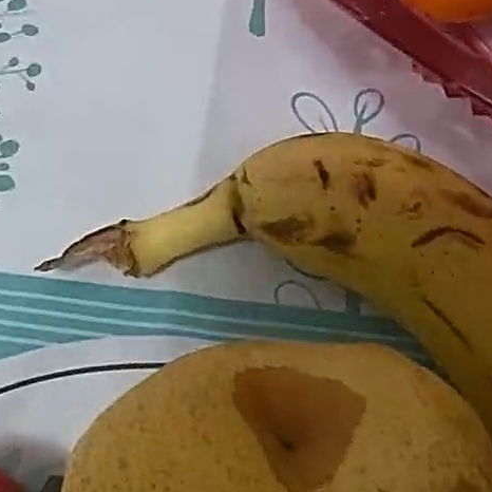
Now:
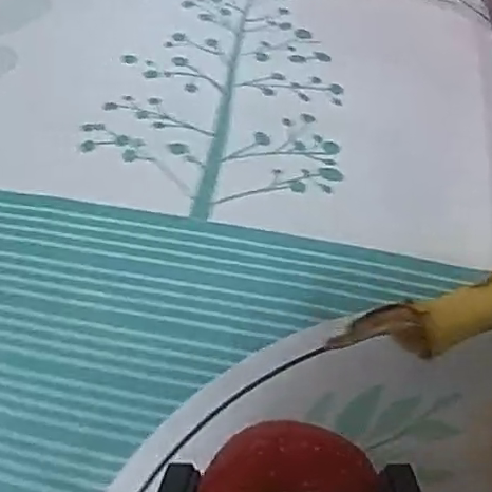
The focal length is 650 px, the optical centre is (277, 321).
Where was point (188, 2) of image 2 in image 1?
out of view
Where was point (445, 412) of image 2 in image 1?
hidden
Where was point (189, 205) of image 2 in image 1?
out of view
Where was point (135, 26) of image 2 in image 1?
out of view
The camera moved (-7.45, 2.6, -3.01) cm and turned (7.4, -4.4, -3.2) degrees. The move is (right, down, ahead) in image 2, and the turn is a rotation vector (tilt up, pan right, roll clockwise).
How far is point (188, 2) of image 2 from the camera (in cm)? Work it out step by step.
Match in image 1: out of view, so can't triangulate
Depth by eye ≈ 23.4 cm
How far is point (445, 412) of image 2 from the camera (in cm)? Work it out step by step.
Match in image 1: hidden, so can't triangulate
Depth by eye ≈ 16.1 cm
